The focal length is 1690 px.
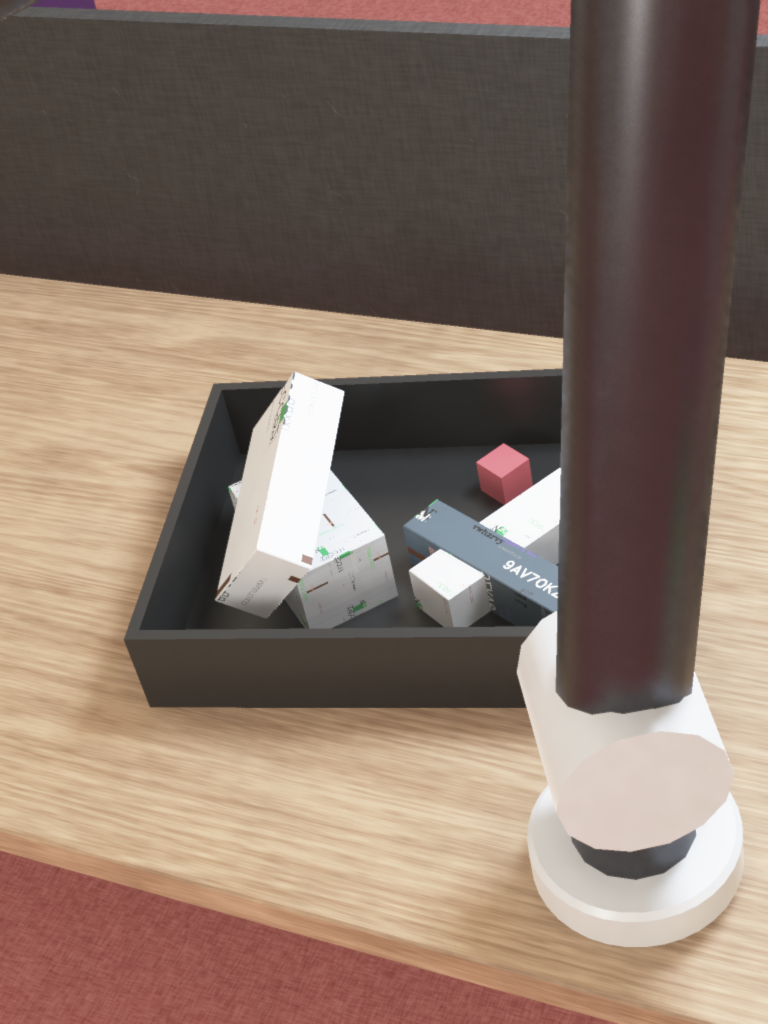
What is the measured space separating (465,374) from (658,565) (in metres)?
0.54

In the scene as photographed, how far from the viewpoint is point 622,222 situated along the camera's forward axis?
750 millimetres

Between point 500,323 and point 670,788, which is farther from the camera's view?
point 500,323

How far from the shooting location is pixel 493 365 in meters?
1.53

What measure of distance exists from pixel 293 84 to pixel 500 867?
0.80 meters

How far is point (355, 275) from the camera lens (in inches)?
67.10

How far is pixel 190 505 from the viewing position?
53.37 inches

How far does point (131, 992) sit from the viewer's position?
196.7 centimetres

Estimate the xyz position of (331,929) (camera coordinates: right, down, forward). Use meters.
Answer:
(-0.035, 0.276, 1.119)

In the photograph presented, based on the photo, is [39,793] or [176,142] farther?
[176,142]

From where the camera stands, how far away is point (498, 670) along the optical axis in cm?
119.6

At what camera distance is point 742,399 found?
143.4 cm

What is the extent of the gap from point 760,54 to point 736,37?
709mm

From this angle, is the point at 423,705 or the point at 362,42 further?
the point at 362,42

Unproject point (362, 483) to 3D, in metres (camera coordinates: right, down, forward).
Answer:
(-0.018, -0.024, 1.431)

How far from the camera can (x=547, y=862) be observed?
1075 millimetres

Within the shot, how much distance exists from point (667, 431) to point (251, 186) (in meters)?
0.94
